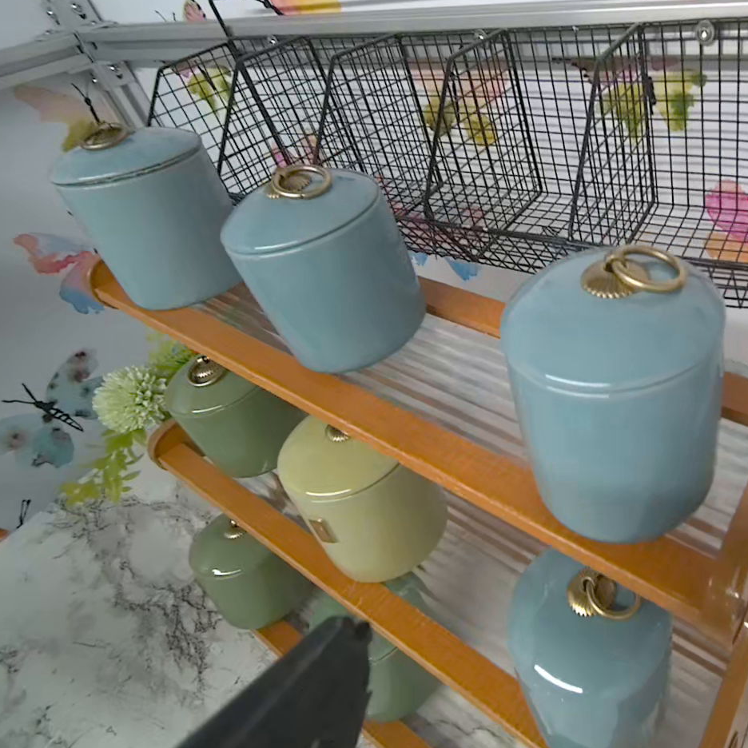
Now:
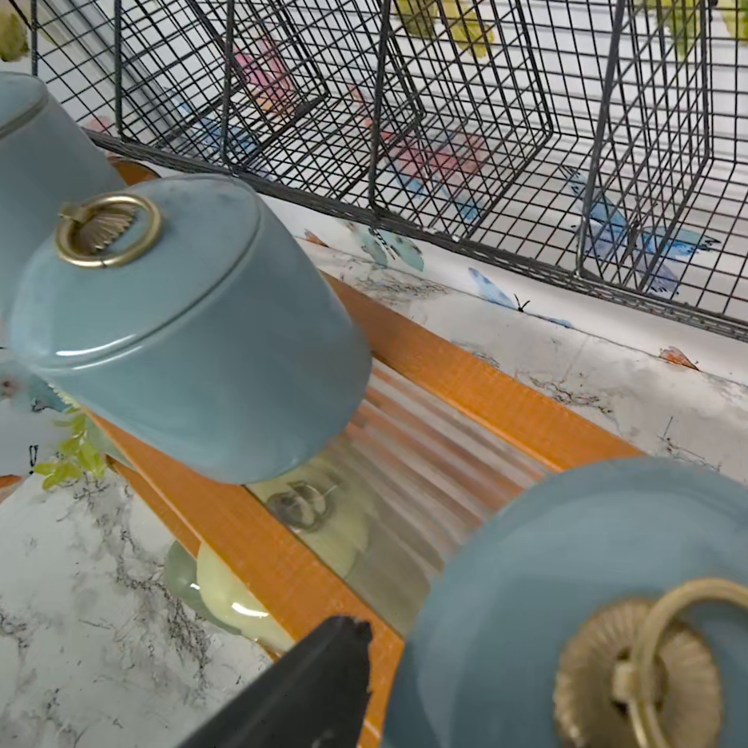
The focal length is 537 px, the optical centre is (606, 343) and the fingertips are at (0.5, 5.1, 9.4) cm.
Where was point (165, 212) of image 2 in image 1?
[326, 179]
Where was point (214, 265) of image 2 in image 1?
[354, 208]
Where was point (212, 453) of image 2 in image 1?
[320, 345]
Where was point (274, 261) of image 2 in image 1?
[383, 219]
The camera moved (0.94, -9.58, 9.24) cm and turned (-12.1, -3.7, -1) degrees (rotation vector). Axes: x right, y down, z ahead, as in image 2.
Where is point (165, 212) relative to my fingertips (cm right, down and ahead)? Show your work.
In image 1: (326, 179)
Lens distortion: small
Corrected for the turn = (326, 179) rotated by (12.1, 3.7, 1) degrees = (349, 47)
Shift in x = 349 − 165 = 184 px
Pixels from centre = 349 − 606 = -257 px
Depth = (focal length × move right − pixels from centre × move ahead) ÷ shift = (537 × 0.94 − (-257) × 9.24) ÷ 184 = (504.78 − (-2374.68)) ÷ 184 = 2879.46 ÷ 184 = 15.6 cm
Right of the camera ≈ -12.8 cm
Down from the camera ≈ -3.6 cm
Offset = (right, down, depth) − fingertips = (-12.8, -3.6, 15.6) − (0.5, 5.1, 9.4) = (-13.3, -8.7, 6.2) cm
If I closed now, would that point be between the fingertips? no
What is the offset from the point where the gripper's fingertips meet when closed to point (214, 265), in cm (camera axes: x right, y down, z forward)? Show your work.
In image 1: (354, 208)
Lens distortion: small
Corrected for the turn = (354, 208) rotated by (12.1, 3.7, 1) degrees = (381, 80)
Shift in y = 80 − 265 = -185 px
Pixels from centre = 80 − 343 = -263 px
Depth = (focal length × move down − pixels from centre × move ahead) ÷ shift = (537 × (-9.58) − (-263) × 9.24) ÷ (-185) = (-5144.46 − (-2430.12)) ÷ (-185) = -2714.34 ÷ (-185) = 14.7 cm
Right of the camera = (x − centre x) × depth ÷ focal length = (214 − 606) × 14.7 ÷ 537 = -10.7 cm
Down from the camera = (y − centre y) × depth ÷ focal length = (265 − 343) × 14.7 ÷ 537 = -2.1 cm
Offset = (right, down, depth) − fingertips = (-10.7, -2.1, 14.7) − (0.5, 5.1, 9.4) = (-11.2, -7.2, 5.3) cm
If I closed now, would that point be between the fingertips? no
